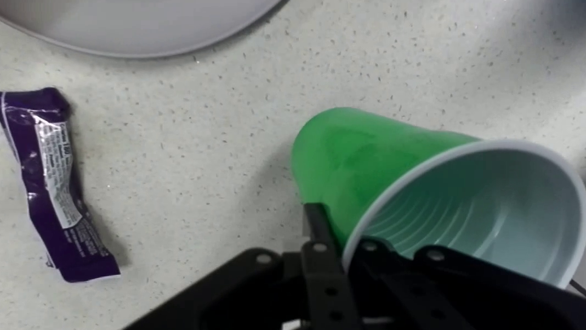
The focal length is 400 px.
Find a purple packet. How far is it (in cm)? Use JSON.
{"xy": [30, 111], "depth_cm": 24.8}
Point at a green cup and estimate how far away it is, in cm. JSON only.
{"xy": [461, 204], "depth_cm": 18.3}
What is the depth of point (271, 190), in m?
0.318
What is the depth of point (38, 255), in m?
0.315
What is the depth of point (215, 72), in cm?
27.0
